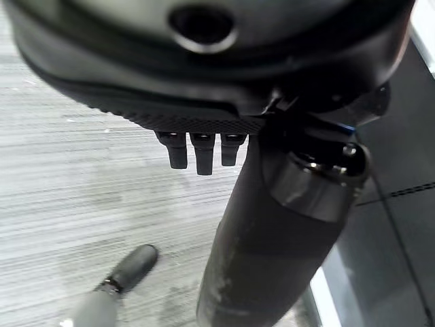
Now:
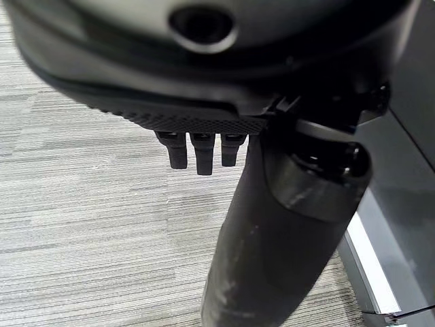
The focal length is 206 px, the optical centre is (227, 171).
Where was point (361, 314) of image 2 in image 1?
hidden
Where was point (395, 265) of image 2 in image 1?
hidden
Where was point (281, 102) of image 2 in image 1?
on the gripper
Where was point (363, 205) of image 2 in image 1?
hidden
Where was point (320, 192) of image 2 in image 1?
on the gripper
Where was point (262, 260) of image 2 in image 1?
on the gripper
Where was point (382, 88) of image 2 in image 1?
on the gripper
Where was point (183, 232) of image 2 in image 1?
[125, 167]
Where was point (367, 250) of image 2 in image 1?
hidden
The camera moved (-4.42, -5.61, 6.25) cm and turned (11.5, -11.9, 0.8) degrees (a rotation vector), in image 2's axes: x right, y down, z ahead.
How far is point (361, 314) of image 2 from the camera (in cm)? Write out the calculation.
Same point in image 1: hidden, so can't triangulate
Estimated depth: about 53.3 cm
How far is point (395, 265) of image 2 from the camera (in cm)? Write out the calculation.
Same point in image 1: hidden, so can't triangulate
Estimated depth: about 43.6 cm
